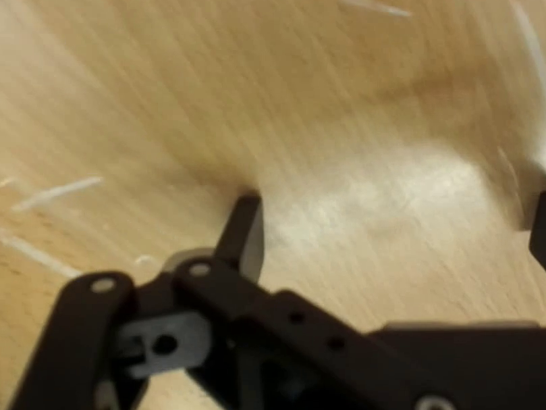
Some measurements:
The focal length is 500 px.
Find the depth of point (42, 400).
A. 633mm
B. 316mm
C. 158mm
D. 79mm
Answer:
D
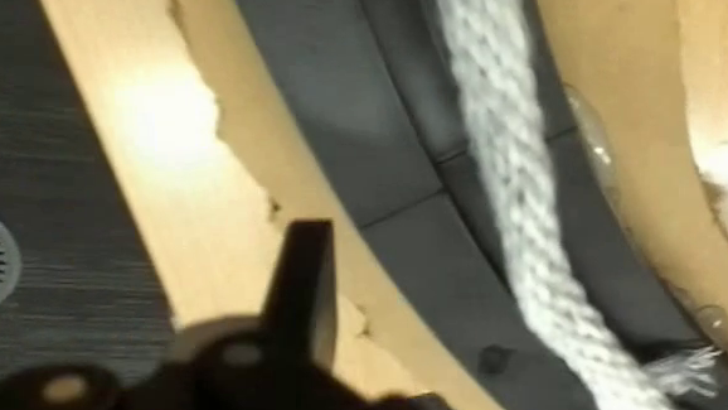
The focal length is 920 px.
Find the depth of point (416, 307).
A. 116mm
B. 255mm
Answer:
B
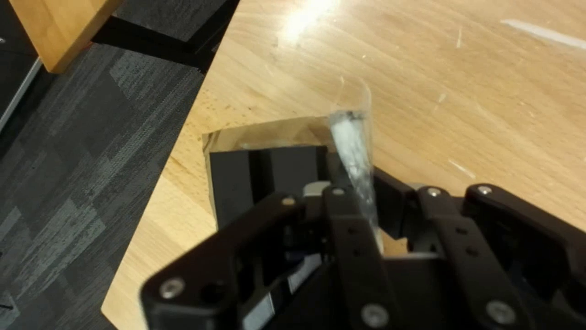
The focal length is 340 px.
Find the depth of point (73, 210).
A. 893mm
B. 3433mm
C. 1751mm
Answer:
C
